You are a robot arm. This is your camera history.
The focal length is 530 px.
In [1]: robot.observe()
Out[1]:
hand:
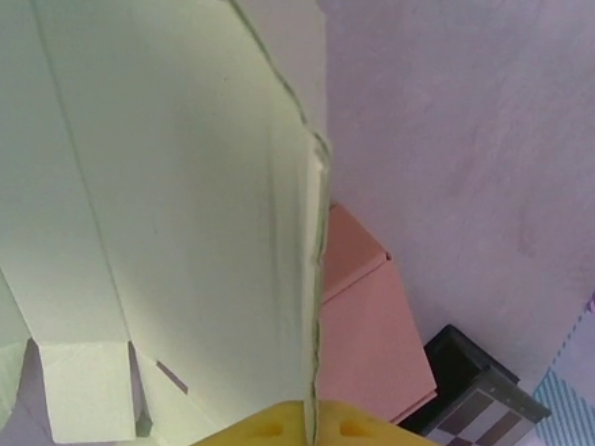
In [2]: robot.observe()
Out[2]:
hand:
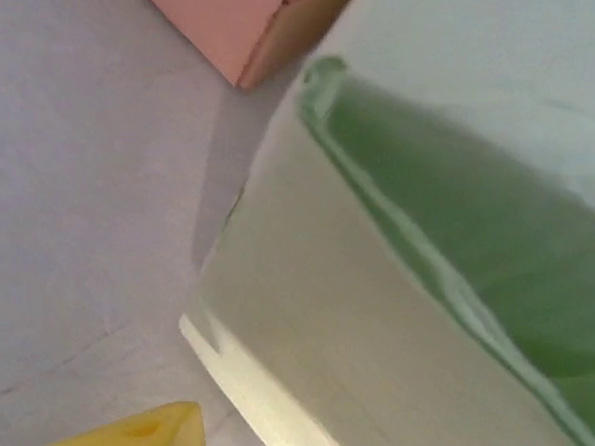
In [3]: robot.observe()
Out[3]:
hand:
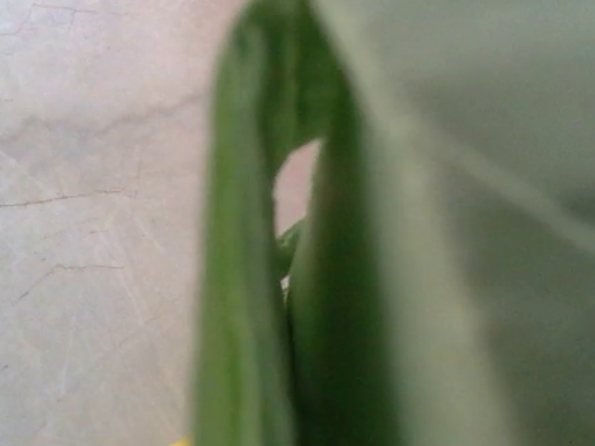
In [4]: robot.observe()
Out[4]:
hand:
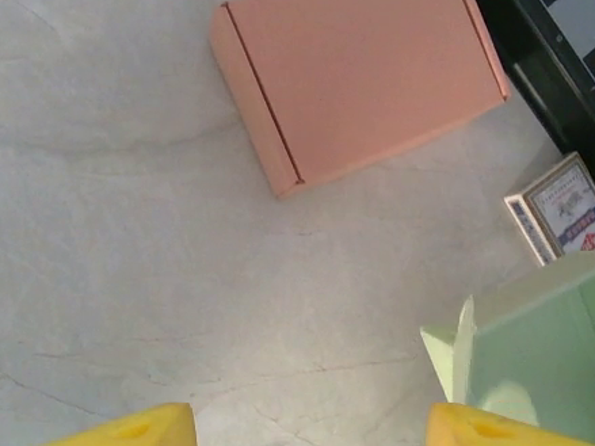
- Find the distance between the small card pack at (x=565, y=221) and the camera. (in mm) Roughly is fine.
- 350 mm.
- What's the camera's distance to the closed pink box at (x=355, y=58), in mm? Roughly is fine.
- 292 mm.
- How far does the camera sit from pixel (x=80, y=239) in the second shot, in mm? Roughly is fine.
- 127 mm.
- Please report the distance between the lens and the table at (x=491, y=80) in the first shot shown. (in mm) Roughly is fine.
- 257 mm.
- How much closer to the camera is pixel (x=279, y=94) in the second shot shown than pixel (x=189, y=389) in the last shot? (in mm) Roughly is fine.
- 133 mm.
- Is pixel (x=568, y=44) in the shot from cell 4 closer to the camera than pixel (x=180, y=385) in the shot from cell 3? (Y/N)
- N.
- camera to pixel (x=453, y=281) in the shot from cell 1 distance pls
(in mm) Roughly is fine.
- 346 mm.
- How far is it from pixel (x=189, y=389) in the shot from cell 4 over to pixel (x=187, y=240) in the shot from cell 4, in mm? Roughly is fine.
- 81 mm.
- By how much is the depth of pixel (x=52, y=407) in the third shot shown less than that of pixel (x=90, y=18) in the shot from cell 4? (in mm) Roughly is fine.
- 195 mm.
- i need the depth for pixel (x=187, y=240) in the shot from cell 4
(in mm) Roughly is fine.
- 297 mm.
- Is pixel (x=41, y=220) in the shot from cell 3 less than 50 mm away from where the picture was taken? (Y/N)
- N.
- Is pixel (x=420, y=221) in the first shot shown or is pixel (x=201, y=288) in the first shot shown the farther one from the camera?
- Pixel (x=420, y=221) in the first shot shown.
